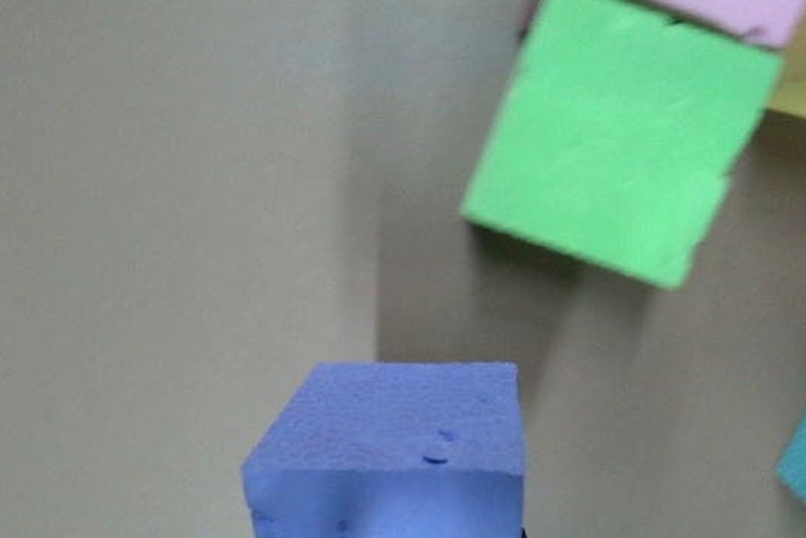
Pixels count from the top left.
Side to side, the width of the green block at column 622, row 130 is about 6.1 centimetres.
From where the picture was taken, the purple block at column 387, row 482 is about 11.8 centimetres away.
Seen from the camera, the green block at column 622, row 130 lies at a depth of 14.7 centimetres.
